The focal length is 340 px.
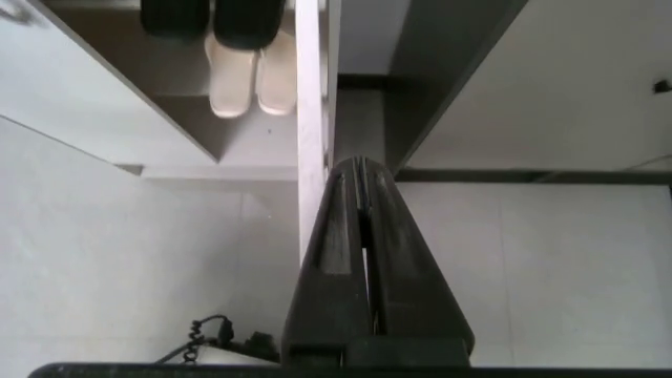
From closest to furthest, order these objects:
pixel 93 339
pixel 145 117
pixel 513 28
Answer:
pixel 513 28 < pixel 145 117 < pixel 93 339

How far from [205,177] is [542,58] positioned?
90.1 centimetres

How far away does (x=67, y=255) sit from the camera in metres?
1.010

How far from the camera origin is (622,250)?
3.390 feet

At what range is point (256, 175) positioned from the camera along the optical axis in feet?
3.395

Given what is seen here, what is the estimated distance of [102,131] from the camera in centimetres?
65.2

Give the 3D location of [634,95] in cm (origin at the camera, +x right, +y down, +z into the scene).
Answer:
(45.3, -14.0, 52.0)

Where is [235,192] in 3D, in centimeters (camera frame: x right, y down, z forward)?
(-29.9, 1.6, 103.8)

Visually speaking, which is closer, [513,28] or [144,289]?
[513,28]

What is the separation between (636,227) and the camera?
3.412 feet

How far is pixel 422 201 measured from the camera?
103.8cm

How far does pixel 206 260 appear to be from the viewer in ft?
3.340

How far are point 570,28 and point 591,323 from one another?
1.001 metres

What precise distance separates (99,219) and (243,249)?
0.436 metres

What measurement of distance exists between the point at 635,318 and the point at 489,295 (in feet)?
1.442

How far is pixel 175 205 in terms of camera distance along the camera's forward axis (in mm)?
1028

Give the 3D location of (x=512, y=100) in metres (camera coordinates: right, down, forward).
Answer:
(0.268, -0.131, 0.519)

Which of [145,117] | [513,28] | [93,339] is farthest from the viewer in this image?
[93,339]

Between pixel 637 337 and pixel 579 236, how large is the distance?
0.334 metres

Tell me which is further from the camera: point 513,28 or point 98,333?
point 98,333

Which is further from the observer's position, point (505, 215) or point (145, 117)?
point (505, 215)

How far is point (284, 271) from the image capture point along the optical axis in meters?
1.026

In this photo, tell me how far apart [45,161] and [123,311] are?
0.509 meters
